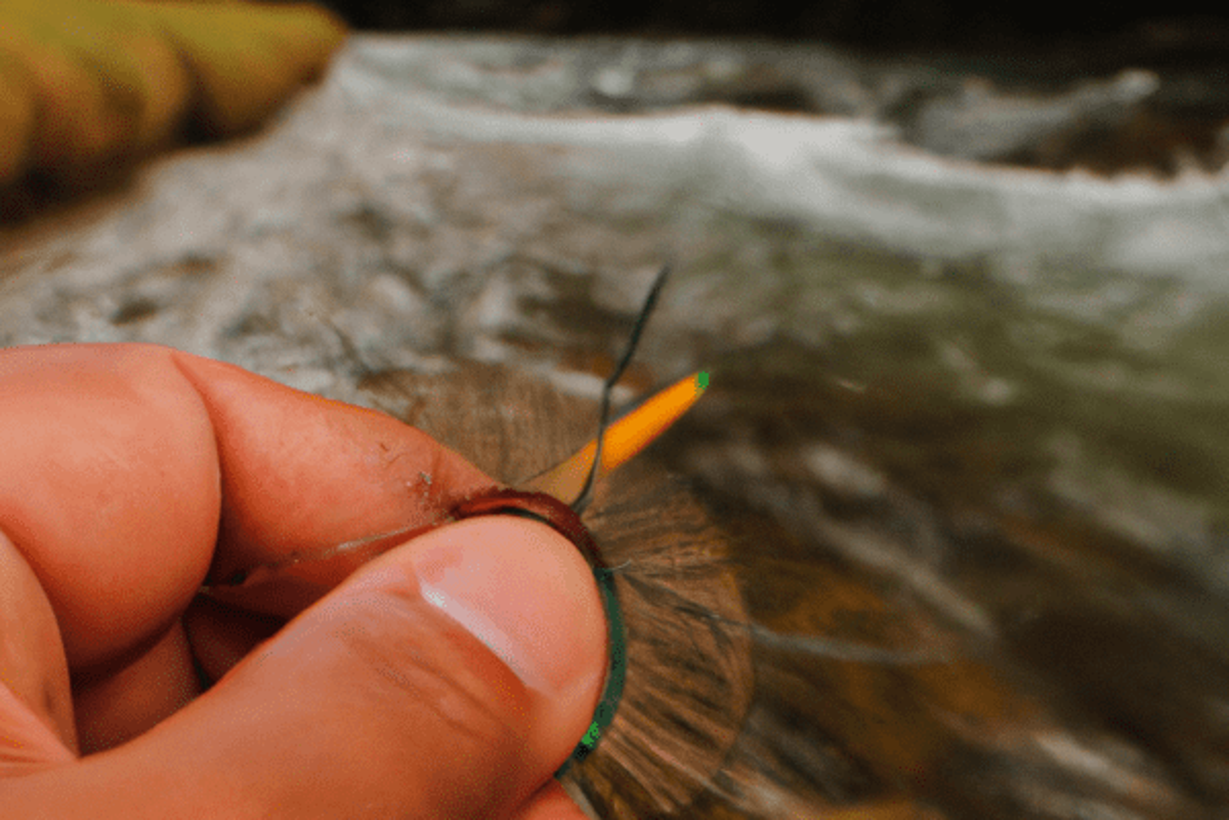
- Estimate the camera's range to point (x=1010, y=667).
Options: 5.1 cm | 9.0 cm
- 9.0 cm
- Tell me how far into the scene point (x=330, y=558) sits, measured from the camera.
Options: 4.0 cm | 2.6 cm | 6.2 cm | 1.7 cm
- 6.2 cm
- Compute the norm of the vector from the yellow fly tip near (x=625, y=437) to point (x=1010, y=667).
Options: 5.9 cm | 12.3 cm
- 5.9 cm
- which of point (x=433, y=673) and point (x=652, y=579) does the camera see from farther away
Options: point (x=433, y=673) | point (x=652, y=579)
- point (x=652, y=579)
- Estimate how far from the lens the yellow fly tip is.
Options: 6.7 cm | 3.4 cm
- 6.7 cm
